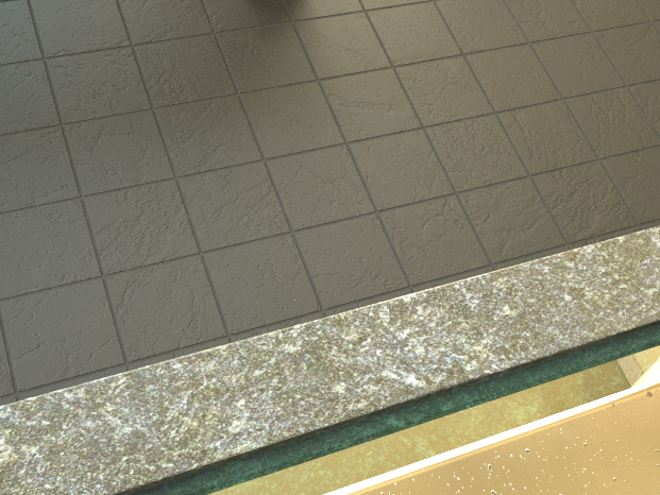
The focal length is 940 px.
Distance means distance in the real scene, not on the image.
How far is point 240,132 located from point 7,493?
0.73 m

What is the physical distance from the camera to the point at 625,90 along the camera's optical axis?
1873 mm

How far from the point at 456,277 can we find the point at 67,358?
2.06 ft

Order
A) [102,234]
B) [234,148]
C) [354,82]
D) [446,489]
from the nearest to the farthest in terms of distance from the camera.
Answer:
[446,489] < [102,234] < [234,148] < [354,82]

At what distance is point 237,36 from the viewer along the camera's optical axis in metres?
1.81

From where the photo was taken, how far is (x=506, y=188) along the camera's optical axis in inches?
67.0

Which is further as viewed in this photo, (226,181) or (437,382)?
(226,181)

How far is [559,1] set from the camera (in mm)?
1988

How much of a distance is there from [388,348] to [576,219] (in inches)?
19.5

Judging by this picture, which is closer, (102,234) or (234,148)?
(102,234)

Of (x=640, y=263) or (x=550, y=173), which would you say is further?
(x=550, y=173)

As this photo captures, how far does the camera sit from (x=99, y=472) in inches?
50.0

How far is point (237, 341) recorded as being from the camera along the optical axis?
4.56 feet

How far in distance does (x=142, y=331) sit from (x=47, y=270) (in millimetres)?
182

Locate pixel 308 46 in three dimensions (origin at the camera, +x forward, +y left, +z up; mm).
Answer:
(1822, 41, 390)

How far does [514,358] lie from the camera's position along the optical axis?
143cm

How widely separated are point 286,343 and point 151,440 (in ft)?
0.76

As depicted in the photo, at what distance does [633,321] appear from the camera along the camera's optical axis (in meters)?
1.49

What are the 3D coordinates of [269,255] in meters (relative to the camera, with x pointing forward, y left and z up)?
(1.57, 0.10, -0.01)

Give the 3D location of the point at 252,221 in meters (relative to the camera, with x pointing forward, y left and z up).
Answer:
(1.60, 0.13, 0.04)

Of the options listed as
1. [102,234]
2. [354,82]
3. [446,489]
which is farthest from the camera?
[354,82]

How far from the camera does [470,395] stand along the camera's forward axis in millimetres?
1462

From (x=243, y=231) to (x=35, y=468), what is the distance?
1.66 feet
